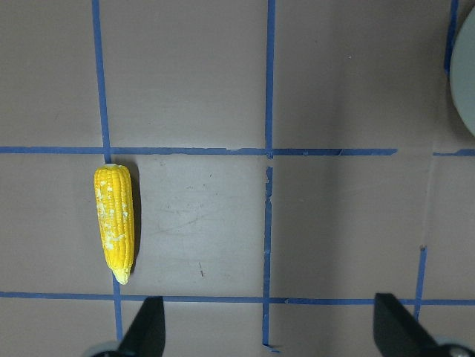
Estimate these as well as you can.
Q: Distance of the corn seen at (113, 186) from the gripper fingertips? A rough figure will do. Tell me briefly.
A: About 0.36 meters from the corn.
